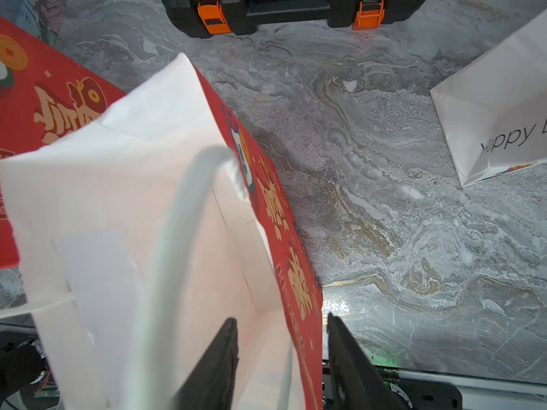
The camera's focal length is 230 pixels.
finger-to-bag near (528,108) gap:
323 millimetres
